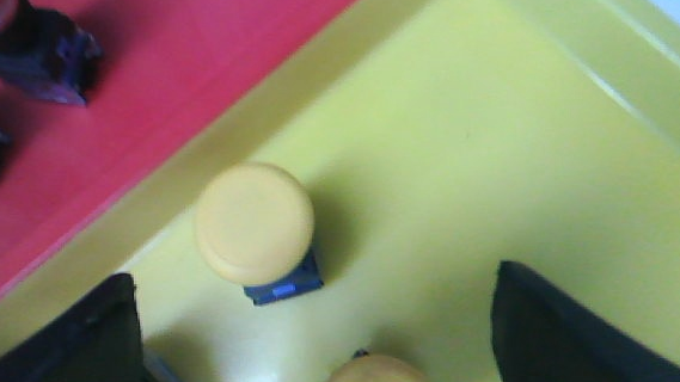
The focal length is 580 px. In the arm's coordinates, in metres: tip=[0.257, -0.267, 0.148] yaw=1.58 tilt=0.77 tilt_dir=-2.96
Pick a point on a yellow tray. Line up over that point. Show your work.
Yellow tray: pixel (497, 109)
Going straight down, the gripper lands at: (375, 354)
Error right in the image ≈ 0.061 m
Error up in the image ≈ 0.100 m
Image right, in the arm's axes = (cos(yaw), sin(yaw)) = (cos(1.58), sin(1.58)) = (-0.009, 1.000)
Image up, in the arm's axes = (-sin(yaw), cos(yaw)) = (-1.000, -0.009)
Move = error right · image right + error up · image up = 0.061 · (-0.009, 1.000) + 0.100 · (-1.000, -0.009) = (-0.101, 0.060) m
New position = tip + move = (0.257, -0.267) + (-0.101, 0.060) = (0.156, -0.207) m
Length of the move = √((-0.101)² + 0.060²) = 0.117 m
Already lined up (within 0.02 m)? 0.117 ≥ 0.02, so no
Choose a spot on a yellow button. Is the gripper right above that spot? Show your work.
Yellow button: pixel (252, 210)
Going straight down, the gripper lands at: (375, 354)
Error right in the image ≈ -0.030 m
Error up in the image ≈ 0.038 m
Image right, in the arm's axes = (cos(yaw), sin(yaw)) = (cos(1.58), sin(1.58)) = (-0.009, 1.000)
Image up, in the arm's axes = (-sin(yaw), cos(yaw)) = (-1.000, -0.009)
Move = error right · image right + error up · image up = -0.030 · (-0.009, 1.000) + 0.038 · (-1.000, -0.009) = (-0.038, -0.030) m
New position = tip + move = (0.257, -0.267) + (-0.038, -0.030) = (0.219, -0.297) m
Length of the move = √((-0.038)² + (-0.030)²) = 0.048 m
Lined up (within 0.02 m)? 0.048 ≥ 0.02, so no
